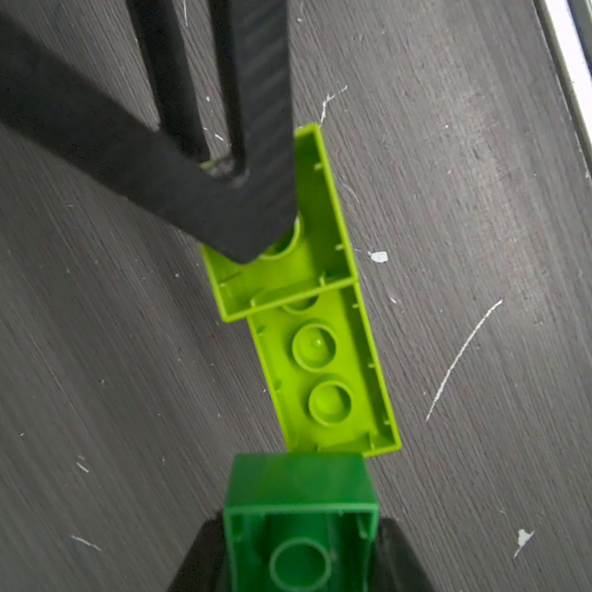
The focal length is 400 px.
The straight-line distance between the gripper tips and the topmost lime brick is 0.06 m.
